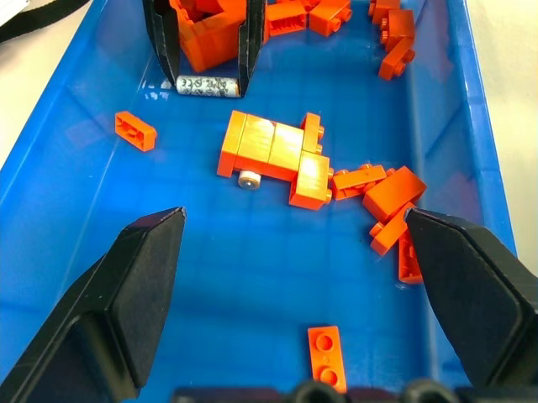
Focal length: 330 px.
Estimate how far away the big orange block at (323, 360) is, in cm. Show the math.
True size ≈ 1.5 cm
Endpoints: (311, 362), (342, 358)
Apparent size = √((342 - 311)² + (362 - 358)²) = 31 px
Depth = focal length × true size / apparent size = 330 × 1.5 / 31 = 16.0 cm
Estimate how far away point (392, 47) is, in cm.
24.2
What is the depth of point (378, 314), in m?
0.170
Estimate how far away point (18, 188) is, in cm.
15.7
